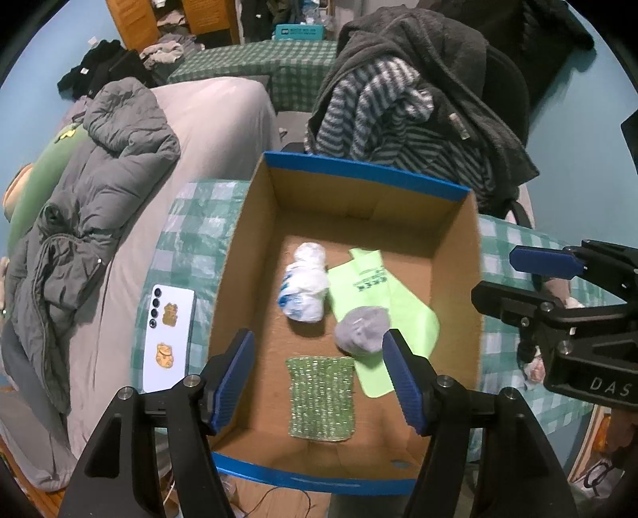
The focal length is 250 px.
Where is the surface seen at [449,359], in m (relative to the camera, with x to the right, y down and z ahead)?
(0.137, 0.095, 0.214)

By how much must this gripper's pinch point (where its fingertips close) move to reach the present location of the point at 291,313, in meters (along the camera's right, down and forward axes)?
(-0.027, 0.013, 0.119)

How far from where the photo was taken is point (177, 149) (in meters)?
0.656

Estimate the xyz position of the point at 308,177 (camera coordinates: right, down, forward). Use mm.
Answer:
(-10, -99, 254)

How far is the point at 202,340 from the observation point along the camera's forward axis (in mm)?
279

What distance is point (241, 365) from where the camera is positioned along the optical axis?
0.094 meters

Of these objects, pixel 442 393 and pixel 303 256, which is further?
pixel 303 256

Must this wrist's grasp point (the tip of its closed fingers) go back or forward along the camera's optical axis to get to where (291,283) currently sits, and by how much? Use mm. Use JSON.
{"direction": "forward", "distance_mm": 121}

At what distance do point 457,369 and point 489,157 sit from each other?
0.450m

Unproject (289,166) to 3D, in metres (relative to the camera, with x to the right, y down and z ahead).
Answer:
(-0.029, -0.107, 0.240)

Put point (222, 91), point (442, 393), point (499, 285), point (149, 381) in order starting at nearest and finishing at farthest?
point (442, 393), point (499, 285), point (149, 381), point (222, 91)

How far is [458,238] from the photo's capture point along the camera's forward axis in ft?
0.777

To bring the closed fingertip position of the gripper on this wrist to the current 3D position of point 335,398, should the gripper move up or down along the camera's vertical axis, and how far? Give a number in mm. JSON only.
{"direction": "down", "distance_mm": 113}

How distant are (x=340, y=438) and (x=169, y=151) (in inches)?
34.02

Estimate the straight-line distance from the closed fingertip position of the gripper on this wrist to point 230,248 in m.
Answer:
0.113

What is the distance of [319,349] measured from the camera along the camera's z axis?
0.279 meters

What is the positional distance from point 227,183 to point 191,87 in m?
0.979

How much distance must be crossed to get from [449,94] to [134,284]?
891mm

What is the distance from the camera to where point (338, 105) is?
349mm

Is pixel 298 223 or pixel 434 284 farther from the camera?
pixel 298 223

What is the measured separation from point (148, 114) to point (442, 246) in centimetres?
110.0

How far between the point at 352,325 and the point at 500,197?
0.517 metres

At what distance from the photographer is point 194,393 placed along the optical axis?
6.8 centimetres

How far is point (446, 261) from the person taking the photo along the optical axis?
26.2 centimetres

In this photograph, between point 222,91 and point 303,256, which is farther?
point 222,91

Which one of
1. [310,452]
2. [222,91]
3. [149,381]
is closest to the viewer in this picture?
[310,452]

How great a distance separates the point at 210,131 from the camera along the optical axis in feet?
2.324
